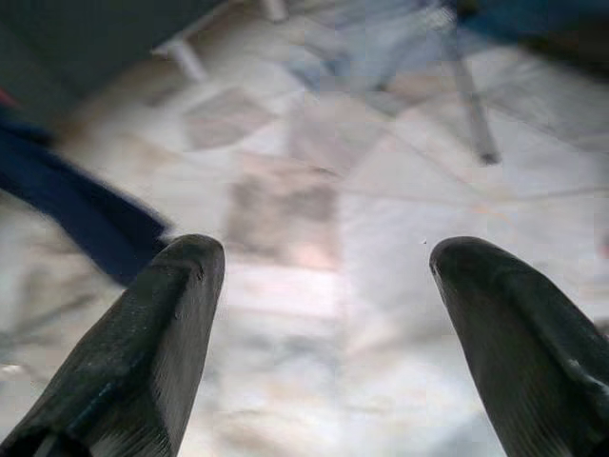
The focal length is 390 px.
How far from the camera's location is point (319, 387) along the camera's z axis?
800mm

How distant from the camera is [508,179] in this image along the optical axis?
2.988ft

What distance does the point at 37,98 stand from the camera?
3.238 ft

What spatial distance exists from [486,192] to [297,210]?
18.03 inches

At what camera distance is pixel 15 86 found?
93.7cm

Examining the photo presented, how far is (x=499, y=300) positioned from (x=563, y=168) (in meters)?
1.014

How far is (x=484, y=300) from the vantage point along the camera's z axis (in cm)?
7.6

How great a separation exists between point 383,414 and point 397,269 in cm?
29.9

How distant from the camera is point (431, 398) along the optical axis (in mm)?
745

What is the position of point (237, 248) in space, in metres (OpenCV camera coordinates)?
(-0.177, 0.049, 0.984)

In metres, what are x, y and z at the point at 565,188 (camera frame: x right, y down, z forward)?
(0.593, -0.094, 0.878)

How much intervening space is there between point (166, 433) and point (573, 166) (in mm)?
1068

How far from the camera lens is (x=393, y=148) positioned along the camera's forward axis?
1014 mm

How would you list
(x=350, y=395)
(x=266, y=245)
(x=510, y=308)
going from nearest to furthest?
(x=510, y=308) → (x=350, y=395) → (x=266, y=245)

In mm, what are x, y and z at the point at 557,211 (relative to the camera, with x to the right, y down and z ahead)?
(563, -41, 863)

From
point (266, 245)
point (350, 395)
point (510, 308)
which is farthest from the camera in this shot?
point (266, 245)

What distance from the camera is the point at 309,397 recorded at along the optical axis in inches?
31.35

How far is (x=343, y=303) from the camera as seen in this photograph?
2.831 feet

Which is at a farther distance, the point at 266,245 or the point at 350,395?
the point at 266,245

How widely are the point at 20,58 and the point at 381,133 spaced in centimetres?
90.0

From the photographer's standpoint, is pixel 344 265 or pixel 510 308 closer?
pixel 510 308

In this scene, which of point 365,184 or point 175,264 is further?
point 365,184
